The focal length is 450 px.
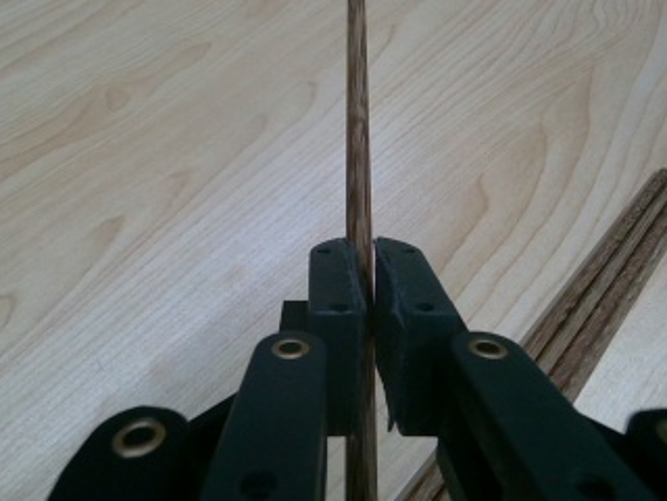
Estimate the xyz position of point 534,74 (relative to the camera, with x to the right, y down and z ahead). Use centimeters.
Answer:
(10.9, -9.6, 24.8)

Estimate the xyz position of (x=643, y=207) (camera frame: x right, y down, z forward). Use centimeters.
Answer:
(14.1, -1.9, 21.0)

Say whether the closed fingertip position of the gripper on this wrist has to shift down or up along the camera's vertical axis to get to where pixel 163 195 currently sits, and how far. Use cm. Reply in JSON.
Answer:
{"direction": "up", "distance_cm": 3.2}

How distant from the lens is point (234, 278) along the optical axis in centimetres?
18.3

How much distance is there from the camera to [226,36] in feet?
0.79

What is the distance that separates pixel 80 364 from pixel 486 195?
18.4 cm

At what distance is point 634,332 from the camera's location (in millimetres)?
187

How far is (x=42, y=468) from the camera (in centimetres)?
14.8

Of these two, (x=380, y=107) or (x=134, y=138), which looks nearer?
(x=134, y=138)

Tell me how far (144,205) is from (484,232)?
149 mm

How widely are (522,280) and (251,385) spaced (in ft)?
0.52

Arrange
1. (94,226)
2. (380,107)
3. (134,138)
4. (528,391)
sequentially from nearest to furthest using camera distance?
(528,391)
(94,226)
(134,138)
(380,107)

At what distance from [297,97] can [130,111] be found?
0.08 meters

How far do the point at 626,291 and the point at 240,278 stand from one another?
0.522ft

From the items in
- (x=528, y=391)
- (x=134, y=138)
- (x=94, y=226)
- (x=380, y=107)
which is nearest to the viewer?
(x=528, y=391)

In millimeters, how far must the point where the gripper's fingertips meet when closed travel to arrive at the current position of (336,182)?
101

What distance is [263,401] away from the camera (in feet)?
0.20

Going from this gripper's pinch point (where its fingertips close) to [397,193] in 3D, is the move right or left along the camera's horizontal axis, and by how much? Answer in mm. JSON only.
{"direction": "right", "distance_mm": 23}

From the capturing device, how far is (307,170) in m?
0.21

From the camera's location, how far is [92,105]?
215 mm

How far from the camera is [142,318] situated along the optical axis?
0.17m

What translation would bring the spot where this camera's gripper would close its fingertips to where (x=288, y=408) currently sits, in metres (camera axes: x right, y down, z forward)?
(-0.011, 0.013, -0.054)

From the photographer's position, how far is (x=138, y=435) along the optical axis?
0.06 meters

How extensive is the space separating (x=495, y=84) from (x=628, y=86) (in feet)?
0.24

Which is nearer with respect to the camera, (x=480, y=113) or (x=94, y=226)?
(x=94, y=226)

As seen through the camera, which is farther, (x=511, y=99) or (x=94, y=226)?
(x=511, y=99)

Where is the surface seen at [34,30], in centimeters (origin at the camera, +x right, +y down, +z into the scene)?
(-15.9, -11.7, 23.3)
